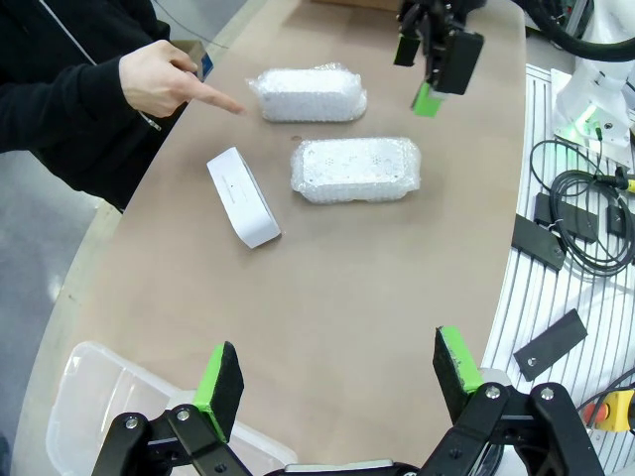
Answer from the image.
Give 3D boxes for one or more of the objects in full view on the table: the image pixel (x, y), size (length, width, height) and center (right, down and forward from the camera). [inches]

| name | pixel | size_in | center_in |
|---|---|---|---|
| white cardboard box | [248, 212] | [5.2, 2.0, 2.8] | [-3.9, -2.0, 19.3] |
| bubble-wrapped package | [369, 169] | [6.9, 3.2, 2.1] | [2.2, -3.5, 19.4] |
| bubble-wrapped package | [331, 92] | [6.8, 2.5, 3.1] | [-0.4, -8.7, 21.2] |

